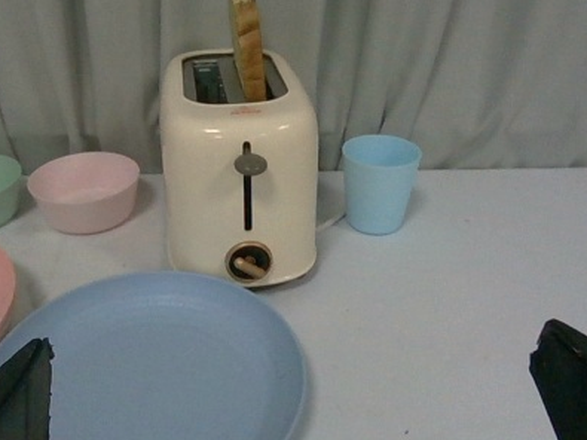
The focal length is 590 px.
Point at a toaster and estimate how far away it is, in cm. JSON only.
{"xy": [241, 161], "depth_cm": 44.1}
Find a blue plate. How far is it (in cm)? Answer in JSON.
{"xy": [179, 373], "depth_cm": 43.7}
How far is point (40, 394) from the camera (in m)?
0.10
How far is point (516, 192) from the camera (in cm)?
66.7
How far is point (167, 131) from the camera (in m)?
0.48
